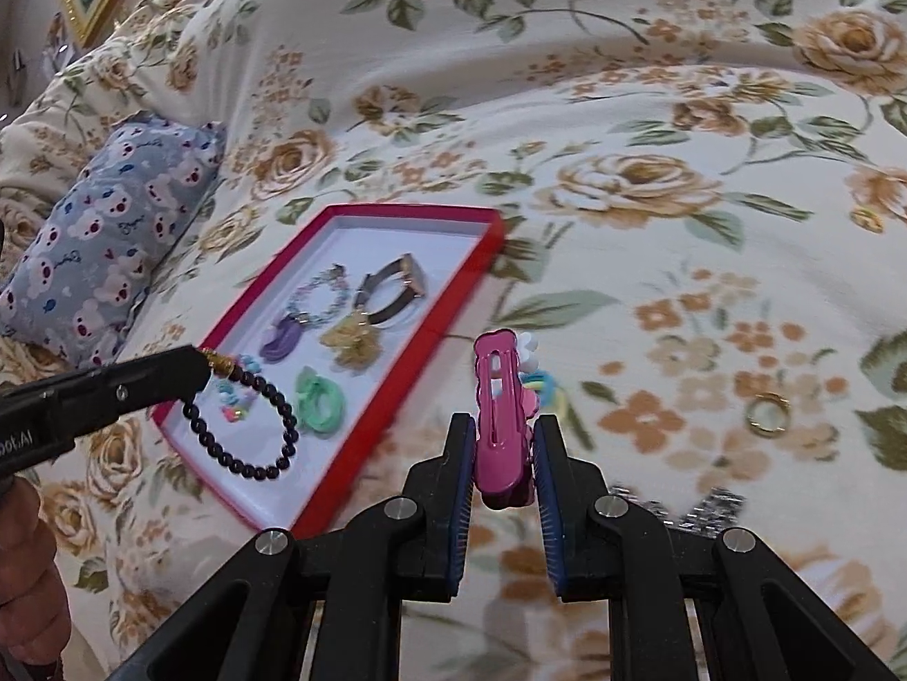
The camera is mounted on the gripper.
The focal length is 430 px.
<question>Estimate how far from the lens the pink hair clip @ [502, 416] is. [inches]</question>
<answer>Maybe 4.7 inches.</answer>
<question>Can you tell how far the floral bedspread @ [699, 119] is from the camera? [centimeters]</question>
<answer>Depth: 38.5 centimeters.</answer>
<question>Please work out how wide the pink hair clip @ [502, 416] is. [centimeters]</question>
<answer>1.6 centimeters wide.</answer>
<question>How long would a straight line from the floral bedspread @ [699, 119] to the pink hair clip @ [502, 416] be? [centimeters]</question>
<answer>Somewhere around 41.6 centimeters.</answer>
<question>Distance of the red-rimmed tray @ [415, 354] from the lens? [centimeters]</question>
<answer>Roughly 26.2 centimeters from the viewpoint.</answer>
